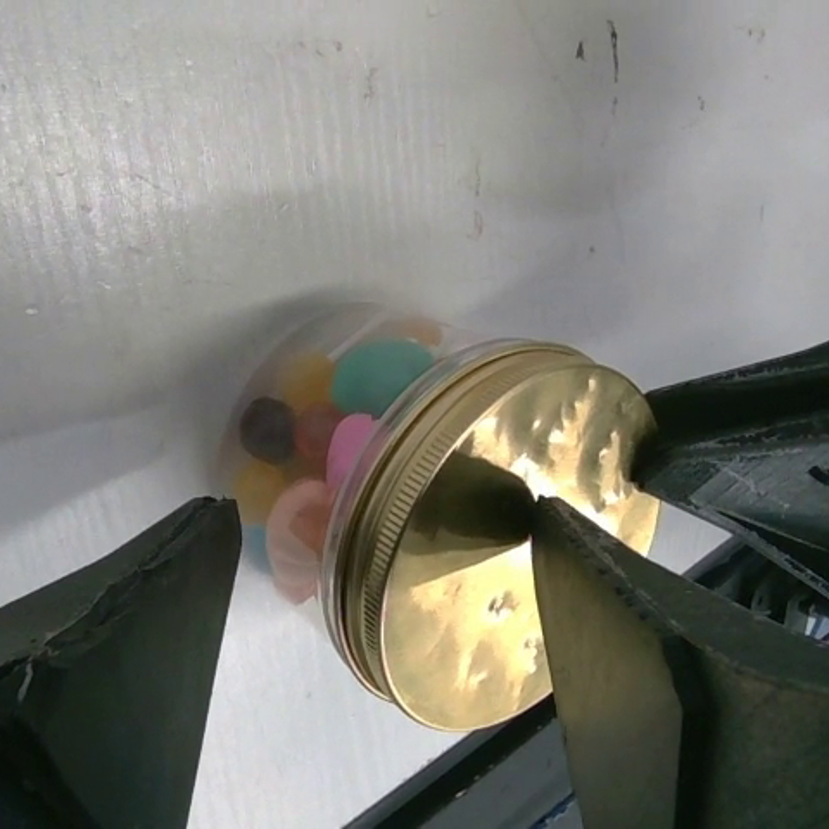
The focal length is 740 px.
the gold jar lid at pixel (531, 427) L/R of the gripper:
right
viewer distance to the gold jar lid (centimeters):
14
